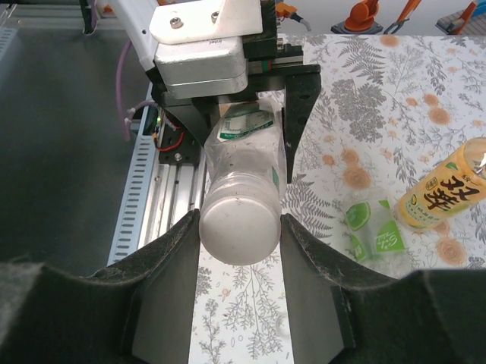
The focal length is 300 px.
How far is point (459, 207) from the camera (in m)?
0.365
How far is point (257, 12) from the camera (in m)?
0.163
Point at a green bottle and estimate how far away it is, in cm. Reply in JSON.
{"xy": [372, 227], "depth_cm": 40.4}
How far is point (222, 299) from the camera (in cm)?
41.8
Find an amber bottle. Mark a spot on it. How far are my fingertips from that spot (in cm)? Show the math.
Where the fingertips would meet: at (240, 219), depth: about 14.9 cm
Amber bottle: at (448, 193), depth: about 35.3 cm
Ahead = object depth - fingertip depth = 35.3 - 14.9 = 20.4 cm
Right of the fingertips: about 24.5 cm
Down from the fingertips: about -0.4 cm
Straight-line distance = sqrt(ahead^2 + right^2 + down^2) = sqrt(20.4^2 + 24.5^2 + (-0.4)^2) = 31.9 cm
